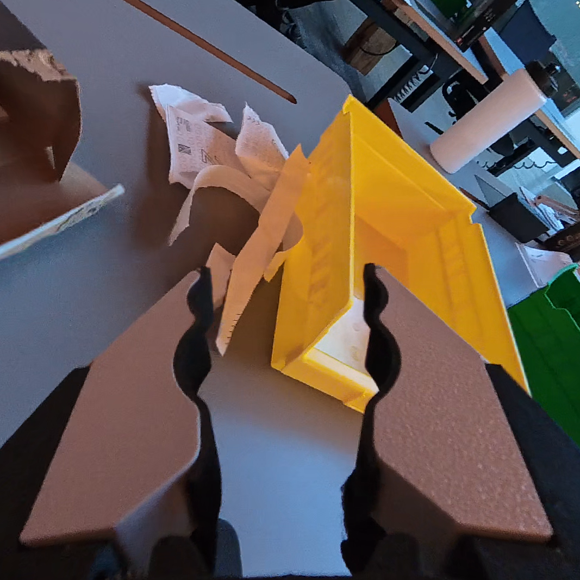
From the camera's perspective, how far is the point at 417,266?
1.800ft

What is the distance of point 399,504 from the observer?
67 mm

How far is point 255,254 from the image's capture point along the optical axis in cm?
36.9

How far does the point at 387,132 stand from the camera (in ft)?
1.540

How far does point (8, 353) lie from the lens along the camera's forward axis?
23.1 cm

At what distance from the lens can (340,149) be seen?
408 millimetres

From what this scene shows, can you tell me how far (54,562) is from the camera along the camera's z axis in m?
0.057

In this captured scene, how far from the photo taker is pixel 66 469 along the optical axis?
0.070 meters

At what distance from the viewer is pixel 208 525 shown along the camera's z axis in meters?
0.229
